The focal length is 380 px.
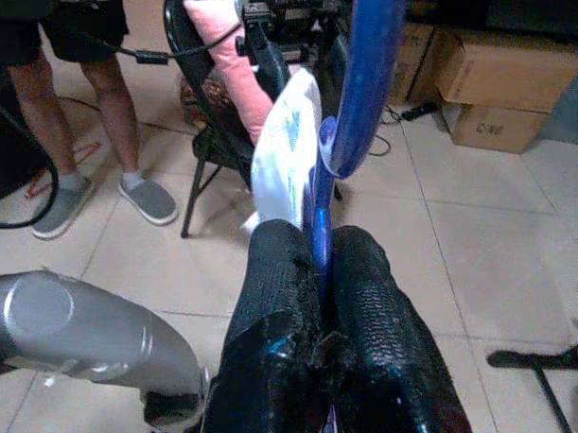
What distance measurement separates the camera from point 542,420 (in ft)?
3.001

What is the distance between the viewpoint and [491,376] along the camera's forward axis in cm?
96.6

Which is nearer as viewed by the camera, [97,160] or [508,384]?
[508,384]

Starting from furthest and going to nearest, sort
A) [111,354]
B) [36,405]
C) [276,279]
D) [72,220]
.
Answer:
[72,220]
[36,405]
[111,354]
[276,279]

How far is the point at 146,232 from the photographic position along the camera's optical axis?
3.853 feet

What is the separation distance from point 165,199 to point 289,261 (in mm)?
1226

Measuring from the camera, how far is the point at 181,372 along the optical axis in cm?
49.0

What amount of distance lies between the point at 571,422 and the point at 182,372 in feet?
3.129

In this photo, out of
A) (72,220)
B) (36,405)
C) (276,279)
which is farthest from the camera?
(72,220)

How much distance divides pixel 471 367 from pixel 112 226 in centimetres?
109.3

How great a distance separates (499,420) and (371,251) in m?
1.066

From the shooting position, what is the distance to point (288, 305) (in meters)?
0.063

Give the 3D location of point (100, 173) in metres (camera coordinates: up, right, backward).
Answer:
(0.151, -0.664, -1.332)

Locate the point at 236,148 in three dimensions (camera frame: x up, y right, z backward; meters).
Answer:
(0.165, -0.130, -0.929)

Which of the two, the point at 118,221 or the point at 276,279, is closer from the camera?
the point at 276,279

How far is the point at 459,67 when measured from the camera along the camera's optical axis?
1424 mm

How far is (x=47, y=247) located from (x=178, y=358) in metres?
0.845

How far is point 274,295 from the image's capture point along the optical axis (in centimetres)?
6.5

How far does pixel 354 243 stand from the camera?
0.085 meters

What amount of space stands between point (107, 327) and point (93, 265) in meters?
0.782

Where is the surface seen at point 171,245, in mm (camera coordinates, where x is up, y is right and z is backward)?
(-87, -356, -1151)

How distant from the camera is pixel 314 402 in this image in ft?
0.194

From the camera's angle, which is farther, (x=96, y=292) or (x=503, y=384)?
(x=503, y=384)
